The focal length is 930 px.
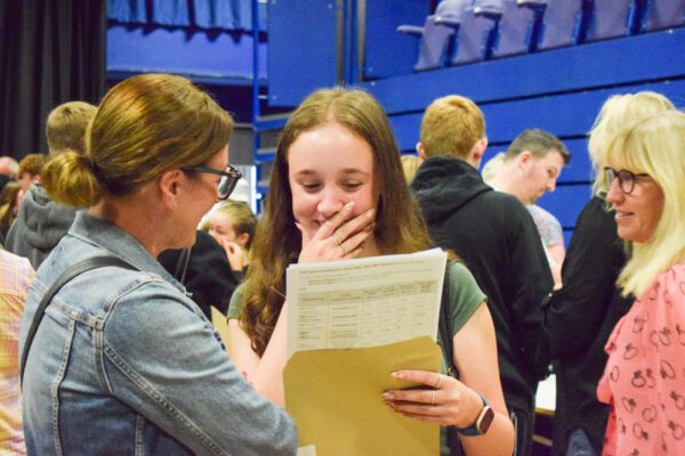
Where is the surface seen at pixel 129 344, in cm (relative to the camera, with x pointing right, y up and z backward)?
(-29, -16, -126)

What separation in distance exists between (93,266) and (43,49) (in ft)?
30.7

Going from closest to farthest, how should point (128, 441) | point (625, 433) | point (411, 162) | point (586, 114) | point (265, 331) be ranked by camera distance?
point (128, 441) < point (265, 331) < point (625, 433) < point (411, 162) < point (586, 114)

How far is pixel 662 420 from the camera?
6.84ft

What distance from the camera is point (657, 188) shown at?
238 centimetres

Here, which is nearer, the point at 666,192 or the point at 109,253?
the point at 109,253

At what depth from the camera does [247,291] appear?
187cm

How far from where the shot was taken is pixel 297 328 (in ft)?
4.45

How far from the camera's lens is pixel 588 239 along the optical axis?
2.80 meters

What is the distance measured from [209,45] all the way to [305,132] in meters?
10.5

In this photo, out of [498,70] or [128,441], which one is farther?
[498,70]

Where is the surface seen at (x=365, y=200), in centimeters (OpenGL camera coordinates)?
(4, 5, -169)

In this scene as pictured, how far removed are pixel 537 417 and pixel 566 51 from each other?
347cm

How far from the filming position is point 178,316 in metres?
1.29

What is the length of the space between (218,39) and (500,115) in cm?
559

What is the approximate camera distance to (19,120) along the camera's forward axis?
9.88 m

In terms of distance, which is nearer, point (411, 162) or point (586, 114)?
point (411, 162)

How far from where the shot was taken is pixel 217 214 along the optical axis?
4.72 meters

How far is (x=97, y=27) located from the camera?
10359 millimetres

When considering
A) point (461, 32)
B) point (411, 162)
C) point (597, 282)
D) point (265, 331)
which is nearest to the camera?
point (265, 331)

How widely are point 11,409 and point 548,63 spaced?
5557 millimetres

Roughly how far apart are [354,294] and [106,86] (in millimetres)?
10412

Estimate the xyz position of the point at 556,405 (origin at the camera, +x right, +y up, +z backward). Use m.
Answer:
(0.67, -0.55, -2.91)
